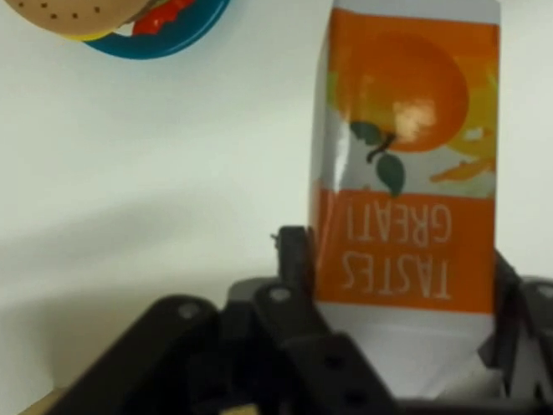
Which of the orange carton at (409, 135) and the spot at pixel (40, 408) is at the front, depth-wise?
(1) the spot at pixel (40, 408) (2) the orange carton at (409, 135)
2

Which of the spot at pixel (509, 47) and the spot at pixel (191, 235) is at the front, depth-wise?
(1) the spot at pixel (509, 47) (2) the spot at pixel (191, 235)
1

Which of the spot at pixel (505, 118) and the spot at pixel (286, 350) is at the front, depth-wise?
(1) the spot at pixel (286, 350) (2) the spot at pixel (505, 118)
1

